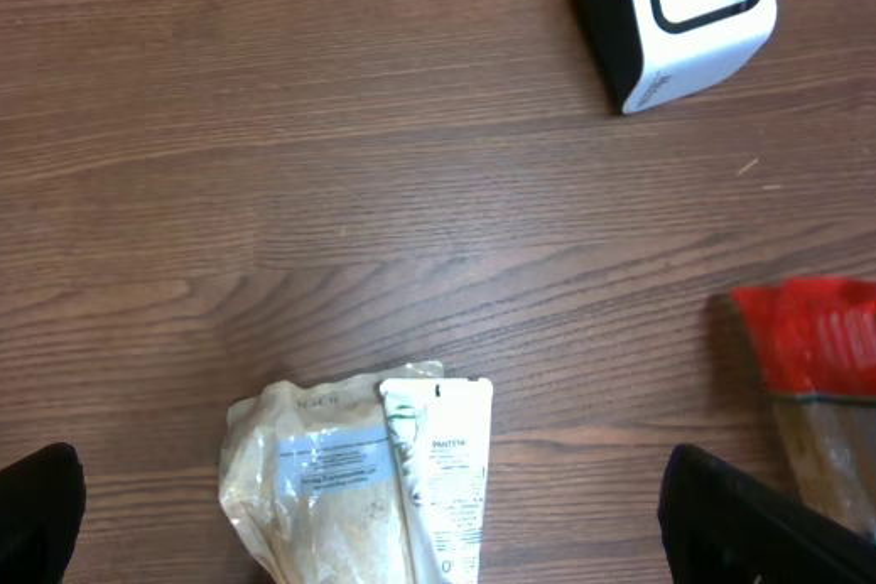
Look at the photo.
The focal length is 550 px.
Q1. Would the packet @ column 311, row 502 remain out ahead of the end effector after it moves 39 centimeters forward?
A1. No

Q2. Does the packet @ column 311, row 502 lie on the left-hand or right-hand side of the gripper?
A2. left

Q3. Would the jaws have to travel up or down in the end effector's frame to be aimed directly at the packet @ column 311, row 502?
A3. Down

